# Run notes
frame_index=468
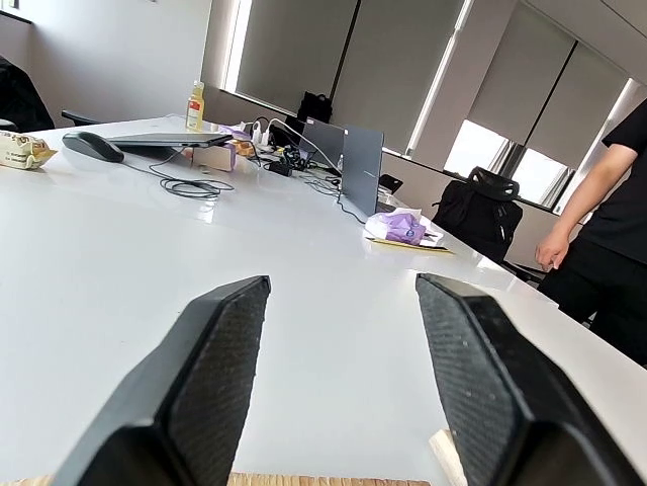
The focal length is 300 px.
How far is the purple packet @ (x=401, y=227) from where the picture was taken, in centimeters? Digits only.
73.3
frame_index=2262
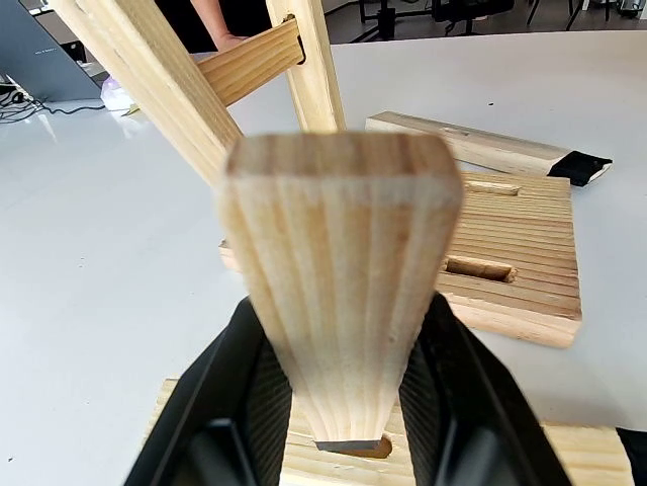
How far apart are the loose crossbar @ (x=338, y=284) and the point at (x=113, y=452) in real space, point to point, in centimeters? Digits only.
19.7
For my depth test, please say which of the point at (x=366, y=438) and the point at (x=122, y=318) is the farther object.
point at (x=122, y=318)
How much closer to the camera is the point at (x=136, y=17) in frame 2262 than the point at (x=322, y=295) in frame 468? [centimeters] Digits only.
26.8
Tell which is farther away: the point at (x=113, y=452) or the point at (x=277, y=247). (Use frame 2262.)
point at (x=113, y=452)
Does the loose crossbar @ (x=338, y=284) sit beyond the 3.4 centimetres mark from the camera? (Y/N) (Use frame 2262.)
Y
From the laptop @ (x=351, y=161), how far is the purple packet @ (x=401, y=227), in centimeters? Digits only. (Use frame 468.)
39.6
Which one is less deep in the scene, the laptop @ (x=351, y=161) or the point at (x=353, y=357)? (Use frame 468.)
point at (x=353, y=357)
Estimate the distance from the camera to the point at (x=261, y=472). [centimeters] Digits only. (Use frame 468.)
17.4
